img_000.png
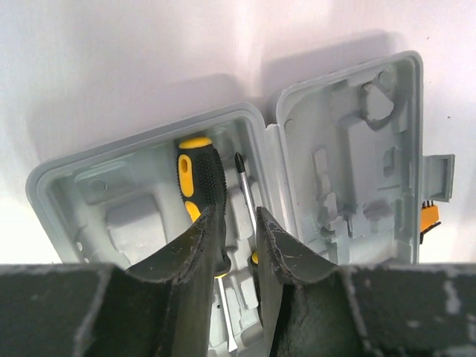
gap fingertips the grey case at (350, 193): 112 millimetres.
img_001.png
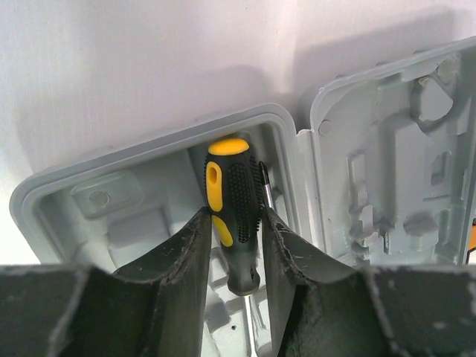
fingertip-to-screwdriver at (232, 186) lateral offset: 1 millimetre left.
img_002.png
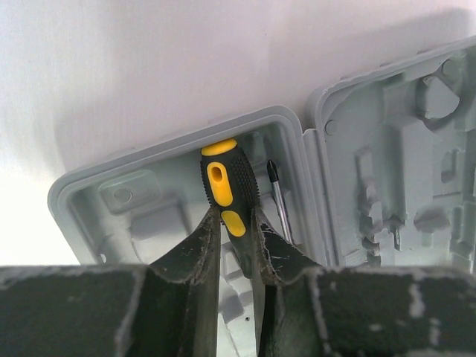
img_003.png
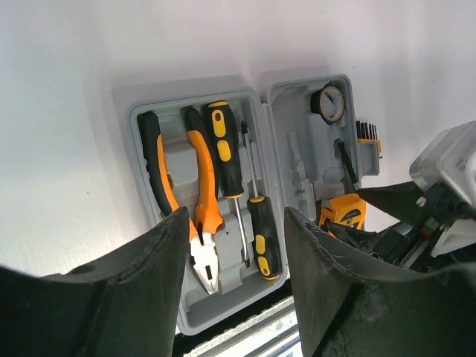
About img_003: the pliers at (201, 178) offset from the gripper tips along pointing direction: 74 millimetres.
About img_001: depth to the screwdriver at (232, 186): 126 millimetres.
